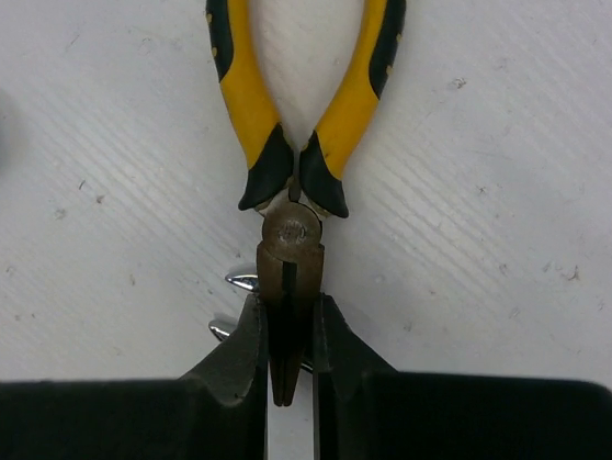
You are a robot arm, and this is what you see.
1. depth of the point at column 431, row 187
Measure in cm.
14.3 cm.
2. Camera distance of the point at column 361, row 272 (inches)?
It's about 5.9 in away.
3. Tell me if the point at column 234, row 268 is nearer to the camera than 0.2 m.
yes
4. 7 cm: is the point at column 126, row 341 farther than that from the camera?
yes
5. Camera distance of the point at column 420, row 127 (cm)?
14.0 cm or so.
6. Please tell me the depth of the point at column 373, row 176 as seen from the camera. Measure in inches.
Somewhere near 5.6 in.
